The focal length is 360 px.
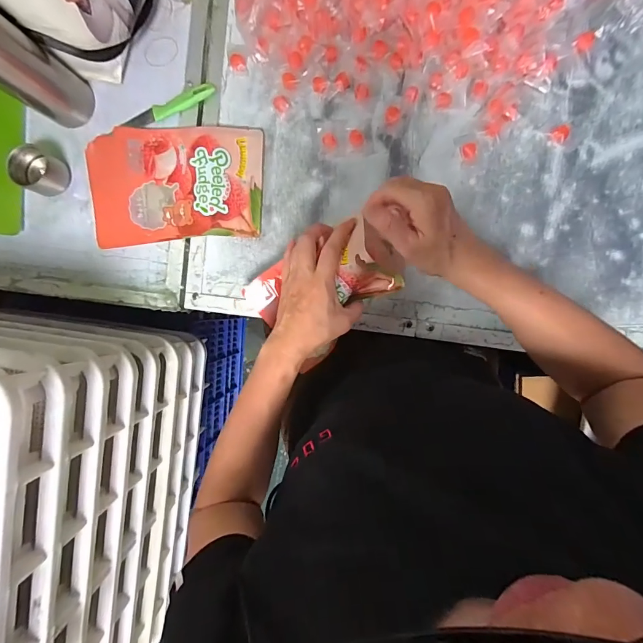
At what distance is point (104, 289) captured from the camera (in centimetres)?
56.9

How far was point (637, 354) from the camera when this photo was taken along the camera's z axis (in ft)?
1.16

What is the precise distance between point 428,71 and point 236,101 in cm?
28.3

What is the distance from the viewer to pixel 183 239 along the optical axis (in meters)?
0.56

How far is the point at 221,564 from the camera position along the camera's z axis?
1.058ft

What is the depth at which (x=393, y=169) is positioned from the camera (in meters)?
0.52

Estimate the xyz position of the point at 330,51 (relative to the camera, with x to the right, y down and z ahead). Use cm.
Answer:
(1.2, -38.9, 51.8)

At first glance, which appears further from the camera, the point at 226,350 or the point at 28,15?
the point at 226,350

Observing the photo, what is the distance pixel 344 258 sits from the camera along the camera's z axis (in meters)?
0.40

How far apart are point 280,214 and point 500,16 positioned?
382 millimetres

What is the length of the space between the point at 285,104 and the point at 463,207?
30.0cm

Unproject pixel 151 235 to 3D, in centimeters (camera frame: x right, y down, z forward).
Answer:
(-26.2, -13.3, 55.7)

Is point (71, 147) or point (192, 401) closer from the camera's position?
point (71, 147)

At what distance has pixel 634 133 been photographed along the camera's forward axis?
49.1 centimetres

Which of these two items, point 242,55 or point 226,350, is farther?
point 226,350

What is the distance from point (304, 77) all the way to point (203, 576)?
62.1 centimetres

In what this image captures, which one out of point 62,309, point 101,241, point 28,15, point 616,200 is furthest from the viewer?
point 62,309

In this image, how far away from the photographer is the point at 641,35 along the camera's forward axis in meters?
0.48

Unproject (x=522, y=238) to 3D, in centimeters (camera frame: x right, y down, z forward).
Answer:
(28.4, -11.7, 50.7)

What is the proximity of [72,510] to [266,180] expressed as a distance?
20.06 inches

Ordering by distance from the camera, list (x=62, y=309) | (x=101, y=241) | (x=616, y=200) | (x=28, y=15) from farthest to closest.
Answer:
(x=62, y=309) → (x=101, y=241) → (x=616, y=200) → (x=28, y=15)

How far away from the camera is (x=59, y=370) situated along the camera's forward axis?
38.8 cm

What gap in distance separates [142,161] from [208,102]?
0.14 metres
